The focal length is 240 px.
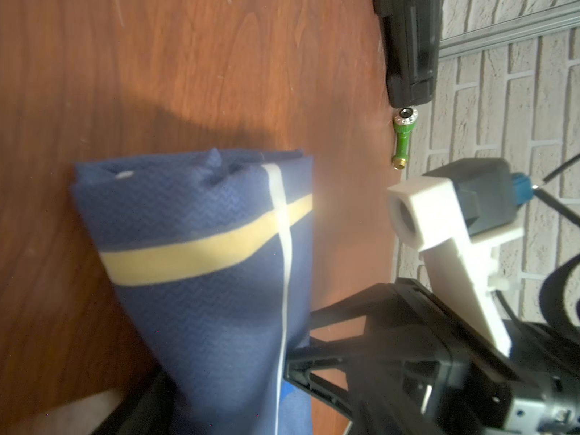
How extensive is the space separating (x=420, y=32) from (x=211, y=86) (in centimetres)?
38.5

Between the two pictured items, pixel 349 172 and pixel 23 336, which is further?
pixel 349 172

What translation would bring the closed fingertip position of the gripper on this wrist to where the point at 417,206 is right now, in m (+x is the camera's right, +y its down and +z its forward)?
(0.067, -0.056, 0.024)

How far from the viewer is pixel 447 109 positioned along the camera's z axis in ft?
2.31

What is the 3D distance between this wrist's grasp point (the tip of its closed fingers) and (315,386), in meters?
0.07

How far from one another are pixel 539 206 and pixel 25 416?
0.85 meters

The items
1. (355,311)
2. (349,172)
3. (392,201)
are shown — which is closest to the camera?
(392,201)

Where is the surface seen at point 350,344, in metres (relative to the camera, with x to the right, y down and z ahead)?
(0.032, 0.065, 0.136)

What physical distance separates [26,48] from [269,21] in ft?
0.36

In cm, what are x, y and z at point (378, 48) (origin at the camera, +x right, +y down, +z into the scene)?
(11.1, -20.2, 32.2)

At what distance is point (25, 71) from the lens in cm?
5.1

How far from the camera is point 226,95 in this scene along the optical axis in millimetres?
106

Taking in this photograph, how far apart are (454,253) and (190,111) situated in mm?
138

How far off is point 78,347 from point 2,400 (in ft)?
0.05

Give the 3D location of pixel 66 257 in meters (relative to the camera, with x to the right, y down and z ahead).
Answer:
(-0.061, 0.010, 0.060)

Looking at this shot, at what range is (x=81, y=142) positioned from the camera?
6.1cm

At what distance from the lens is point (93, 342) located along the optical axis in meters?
0.07

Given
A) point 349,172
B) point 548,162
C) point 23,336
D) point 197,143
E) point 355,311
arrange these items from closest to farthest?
point 23,336, point 197,143, point 355,311, point 349,172, point 548,162

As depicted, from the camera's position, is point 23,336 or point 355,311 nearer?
point 23,336

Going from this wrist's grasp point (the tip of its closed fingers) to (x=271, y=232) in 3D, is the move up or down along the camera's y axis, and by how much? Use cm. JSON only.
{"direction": "up", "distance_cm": 4.6}

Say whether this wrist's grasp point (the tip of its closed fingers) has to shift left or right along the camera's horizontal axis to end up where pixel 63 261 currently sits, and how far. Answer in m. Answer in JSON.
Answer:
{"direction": "left", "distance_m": 0.052}

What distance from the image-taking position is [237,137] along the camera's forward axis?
0.371 ft

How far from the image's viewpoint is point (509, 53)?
0.65m

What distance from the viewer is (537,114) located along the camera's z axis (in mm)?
620

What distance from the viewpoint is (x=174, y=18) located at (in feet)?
0.27

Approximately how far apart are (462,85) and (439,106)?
65 mm

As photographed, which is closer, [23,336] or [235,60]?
[23,336]
